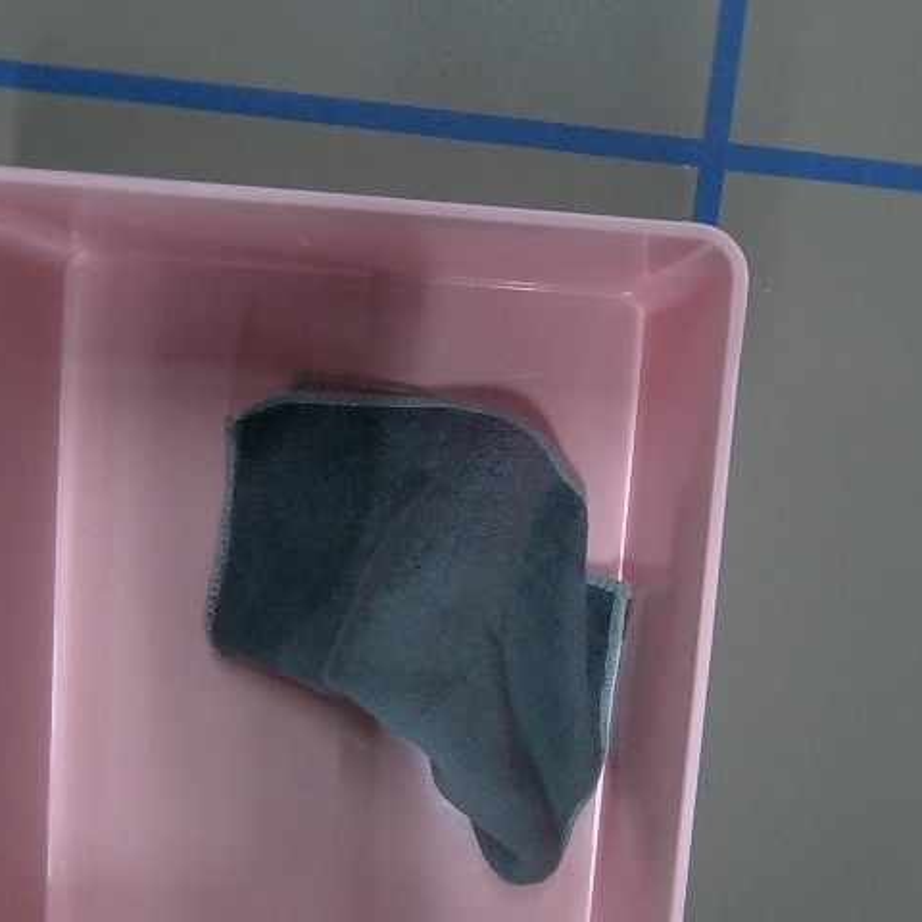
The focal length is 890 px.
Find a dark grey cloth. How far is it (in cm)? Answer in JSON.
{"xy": [415, 617], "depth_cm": 30.5}
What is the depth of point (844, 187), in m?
0.345
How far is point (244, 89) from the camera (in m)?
0.337
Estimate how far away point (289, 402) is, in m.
0.341
